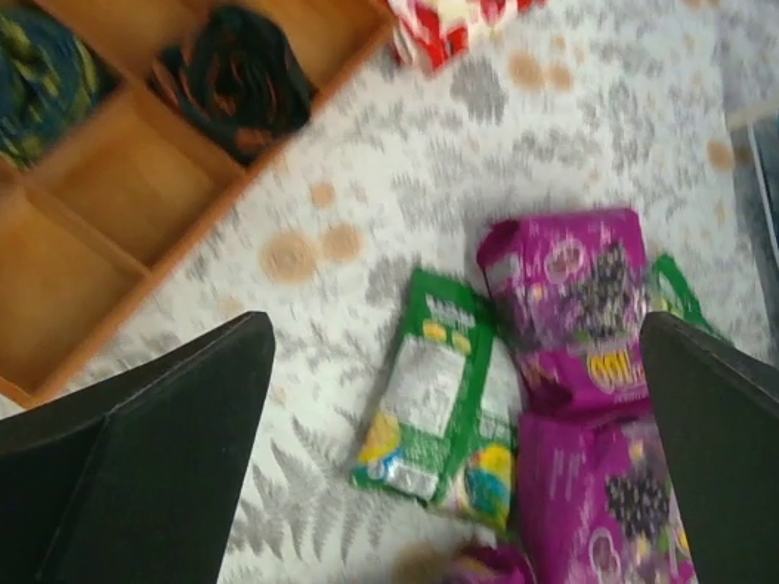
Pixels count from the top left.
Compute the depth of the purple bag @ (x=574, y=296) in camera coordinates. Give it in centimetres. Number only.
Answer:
49
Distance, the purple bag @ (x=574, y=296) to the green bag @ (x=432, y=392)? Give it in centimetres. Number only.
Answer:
13
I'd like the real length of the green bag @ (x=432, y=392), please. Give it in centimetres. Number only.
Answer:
15
